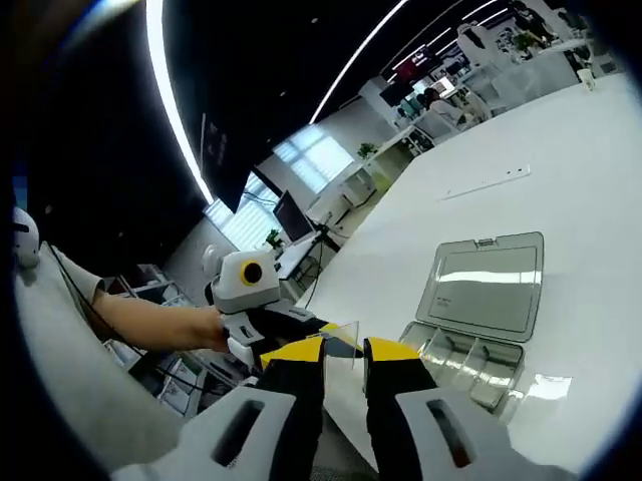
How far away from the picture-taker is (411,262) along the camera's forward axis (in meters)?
0.455

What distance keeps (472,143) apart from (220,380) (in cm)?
272.9

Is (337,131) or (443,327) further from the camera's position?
(337,131)

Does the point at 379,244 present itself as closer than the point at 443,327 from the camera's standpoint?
No

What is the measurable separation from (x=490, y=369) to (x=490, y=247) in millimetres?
148

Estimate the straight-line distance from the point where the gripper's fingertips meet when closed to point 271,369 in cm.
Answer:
6.6

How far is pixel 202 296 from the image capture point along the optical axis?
3.446 meters

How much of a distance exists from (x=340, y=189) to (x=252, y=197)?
1.993 meters

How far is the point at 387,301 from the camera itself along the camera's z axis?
0.415 metres

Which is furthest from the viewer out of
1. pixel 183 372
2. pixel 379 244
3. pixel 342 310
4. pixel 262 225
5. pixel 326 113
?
pixel 326 113

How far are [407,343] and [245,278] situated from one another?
0.219m

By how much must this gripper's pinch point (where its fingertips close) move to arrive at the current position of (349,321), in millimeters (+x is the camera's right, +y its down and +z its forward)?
(16, 121, 334)

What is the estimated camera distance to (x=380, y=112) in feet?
16.220

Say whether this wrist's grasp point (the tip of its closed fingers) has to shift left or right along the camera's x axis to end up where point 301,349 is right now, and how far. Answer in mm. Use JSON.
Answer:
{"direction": "left", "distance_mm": 29}

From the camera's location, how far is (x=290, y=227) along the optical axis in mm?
1091

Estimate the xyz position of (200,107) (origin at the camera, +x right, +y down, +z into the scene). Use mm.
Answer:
(-1740, -1727, 1825)

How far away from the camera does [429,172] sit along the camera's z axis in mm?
796

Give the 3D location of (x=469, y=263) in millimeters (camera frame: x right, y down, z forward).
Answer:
(172, 25, 237)

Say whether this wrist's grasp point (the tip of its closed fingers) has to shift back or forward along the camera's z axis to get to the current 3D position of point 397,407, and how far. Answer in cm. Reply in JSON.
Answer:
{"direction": "back", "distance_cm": 7.7}

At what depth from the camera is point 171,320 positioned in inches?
8.82

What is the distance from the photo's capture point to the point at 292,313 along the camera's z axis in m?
0.219

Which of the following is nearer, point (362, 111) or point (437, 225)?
point (437, 225)

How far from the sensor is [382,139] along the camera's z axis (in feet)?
16.801

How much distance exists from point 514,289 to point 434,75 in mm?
3260

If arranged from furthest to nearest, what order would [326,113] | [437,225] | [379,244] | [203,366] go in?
[326,113]
[203,366]
[379,244]
[437,225]

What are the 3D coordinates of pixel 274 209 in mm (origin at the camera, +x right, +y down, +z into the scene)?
(-351, -190, 1126)

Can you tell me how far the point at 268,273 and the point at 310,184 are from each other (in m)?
4.624
